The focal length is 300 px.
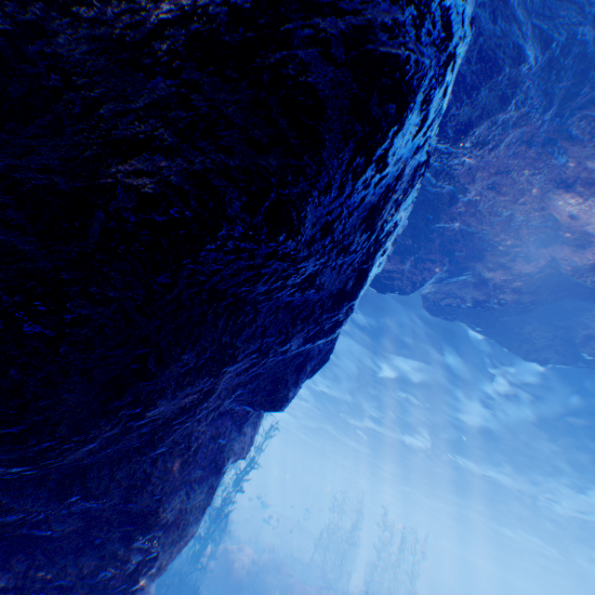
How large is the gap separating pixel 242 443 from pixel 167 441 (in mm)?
1846

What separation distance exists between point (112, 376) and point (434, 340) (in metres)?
13.6

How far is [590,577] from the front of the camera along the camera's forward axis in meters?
30.6

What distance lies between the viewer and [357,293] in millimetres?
2889

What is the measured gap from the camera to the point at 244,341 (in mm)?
2334

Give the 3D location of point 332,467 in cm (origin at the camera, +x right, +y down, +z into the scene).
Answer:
(606, 2948, 5169)

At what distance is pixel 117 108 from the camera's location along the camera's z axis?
1209 millimetres

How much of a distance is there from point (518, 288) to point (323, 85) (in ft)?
25.1

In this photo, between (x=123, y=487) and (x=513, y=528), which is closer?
(x=123, y=487)

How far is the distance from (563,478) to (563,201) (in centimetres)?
2033

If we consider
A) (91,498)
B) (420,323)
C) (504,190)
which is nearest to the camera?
(91,498)

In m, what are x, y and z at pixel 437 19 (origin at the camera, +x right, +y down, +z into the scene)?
(0.66, -1.31, 1.40)

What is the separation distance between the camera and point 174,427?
264 centimetres

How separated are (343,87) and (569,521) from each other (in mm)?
33347

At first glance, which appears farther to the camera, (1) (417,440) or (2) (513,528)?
(2) (513,528)

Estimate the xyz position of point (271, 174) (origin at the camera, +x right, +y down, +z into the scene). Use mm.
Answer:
(-115, -556, 1342)

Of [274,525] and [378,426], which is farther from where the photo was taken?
[274,525]

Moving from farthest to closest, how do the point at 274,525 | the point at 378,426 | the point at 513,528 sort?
the point at 274,525 > the point at 513,528 > the point at 378,426

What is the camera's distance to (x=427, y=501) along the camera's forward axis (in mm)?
38344

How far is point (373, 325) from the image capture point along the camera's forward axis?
47.4ft

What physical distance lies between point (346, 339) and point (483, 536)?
42.5 metres

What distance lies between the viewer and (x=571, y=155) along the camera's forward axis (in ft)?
16.4

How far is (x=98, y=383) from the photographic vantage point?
1672 millimetres
